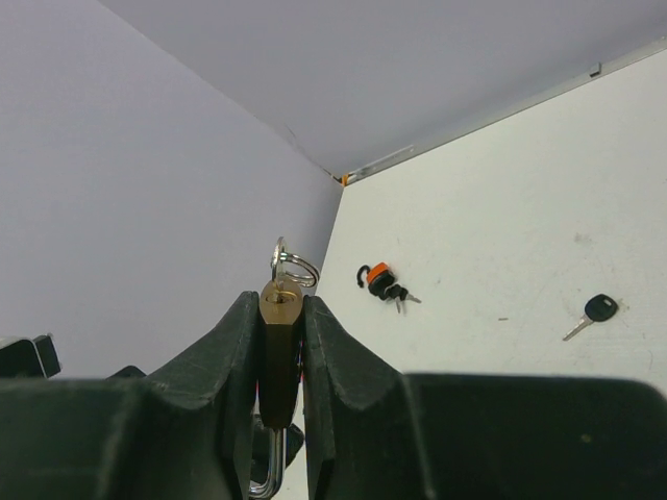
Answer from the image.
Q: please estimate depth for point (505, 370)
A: approximately 0.536 meters
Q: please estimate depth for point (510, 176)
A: approximately 0.683 meters
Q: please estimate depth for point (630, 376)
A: approximately 0.447 meters
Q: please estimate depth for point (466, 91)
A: approximately 0.774 meters
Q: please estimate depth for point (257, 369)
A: approximately 0.114 meters
